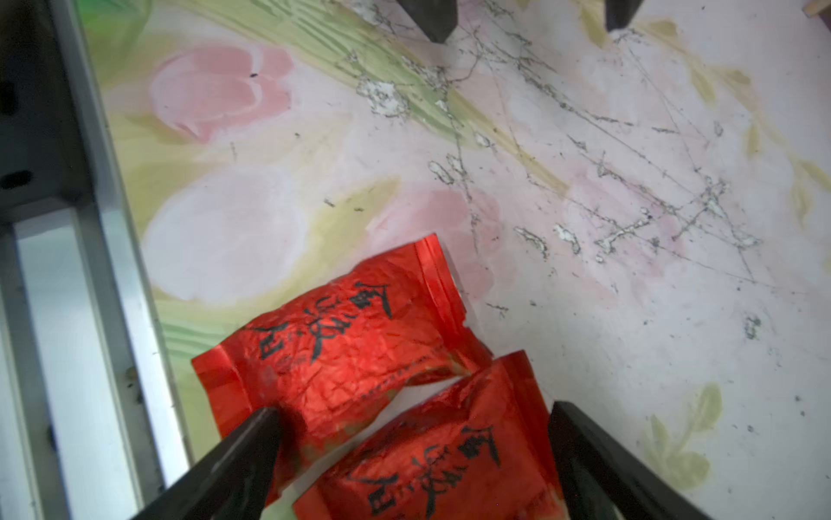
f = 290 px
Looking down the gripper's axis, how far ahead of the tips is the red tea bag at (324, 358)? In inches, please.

0.3 in from the fingertips.

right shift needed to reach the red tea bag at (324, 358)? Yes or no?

No.

